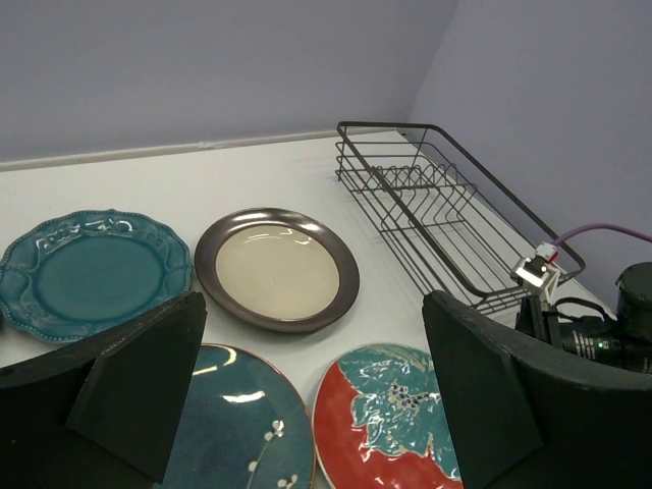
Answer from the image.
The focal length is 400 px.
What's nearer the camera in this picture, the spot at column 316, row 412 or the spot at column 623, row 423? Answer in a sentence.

The nearer one is the spot at column 623, row 423.

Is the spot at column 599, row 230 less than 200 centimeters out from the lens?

Yes

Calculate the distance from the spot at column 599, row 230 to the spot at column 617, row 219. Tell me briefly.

Best guess: 3.7 centimeters.

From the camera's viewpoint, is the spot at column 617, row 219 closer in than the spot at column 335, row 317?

No

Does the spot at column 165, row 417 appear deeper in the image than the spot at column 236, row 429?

No

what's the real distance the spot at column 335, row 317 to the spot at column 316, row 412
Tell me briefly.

Roughly 12.4 centimeters in a straight line.

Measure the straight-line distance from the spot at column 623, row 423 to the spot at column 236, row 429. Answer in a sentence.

I'd say 39.5 centimeters.

